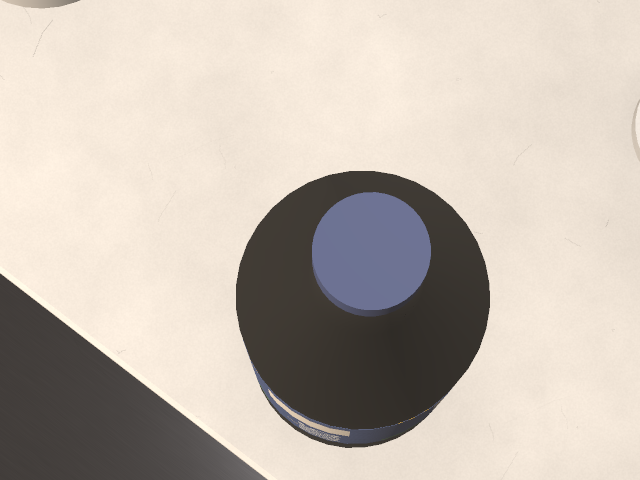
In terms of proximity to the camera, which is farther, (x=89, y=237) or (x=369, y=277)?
(x=89, y=237)

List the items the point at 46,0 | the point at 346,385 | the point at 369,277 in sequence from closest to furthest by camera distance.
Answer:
the point at 369,277
the point at 346,385
the point at 46,0

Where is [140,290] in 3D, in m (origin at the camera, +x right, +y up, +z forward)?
(-0.067, -0.019, 0.920)

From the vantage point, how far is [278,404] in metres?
0.814

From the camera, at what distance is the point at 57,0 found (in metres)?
0.923

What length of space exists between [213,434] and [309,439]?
3.6cm

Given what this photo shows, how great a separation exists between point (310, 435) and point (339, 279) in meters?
0.276

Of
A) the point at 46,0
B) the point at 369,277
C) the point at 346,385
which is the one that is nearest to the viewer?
the point at 369,277

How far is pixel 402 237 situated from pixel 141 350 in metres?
0.313

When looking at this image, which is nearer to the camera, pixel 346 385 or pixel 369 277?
pixel 369 277

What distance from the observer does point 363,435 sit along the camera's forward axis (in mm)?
807

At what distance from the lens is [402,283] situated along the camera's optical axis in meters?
0.618

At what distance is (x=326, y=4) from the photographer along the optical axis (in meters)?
0.934

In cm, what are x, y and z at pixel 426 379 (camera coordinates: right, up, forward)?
(3.1, -4.1, 71.5)

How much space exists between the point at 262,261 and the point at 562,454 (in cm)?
23.4

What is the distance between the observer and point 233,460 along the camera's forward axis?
158.6cm

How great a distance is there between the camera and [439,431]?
91.4 cm

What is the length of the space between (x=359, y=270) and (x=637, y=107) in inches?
12.77

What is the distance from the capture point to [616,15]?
93.4cm

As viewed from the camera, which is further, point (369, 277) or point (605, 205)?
point (605, 205)

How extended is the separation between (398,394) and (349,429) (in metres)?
0.054

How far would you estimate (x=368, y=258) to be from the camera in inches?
24.37

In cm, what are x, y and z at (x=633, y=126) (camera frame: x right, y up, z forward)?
(11.8, 4.3, 92.3)
